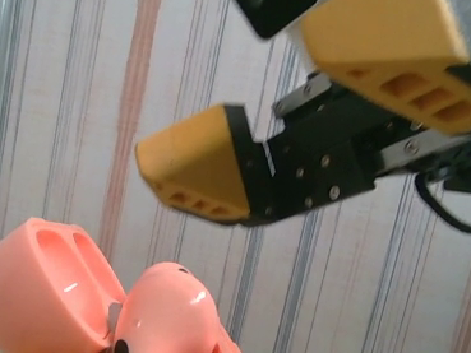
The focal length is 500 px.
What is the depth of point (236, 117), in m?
0.253
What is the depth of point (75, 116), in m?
0.793
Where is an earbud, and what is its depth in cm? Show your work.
Location: (169, 326)
Opposite edges: (118, 317), (217, 317)
Span in the image = 217 - 118 = 99 px
Real span ≈ 1.4 cm
Distance from the camera = focal length * real span / span in the image = 500 * 1.4 / 99 = 7.1 cm
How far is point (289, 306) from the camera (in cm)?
71.5
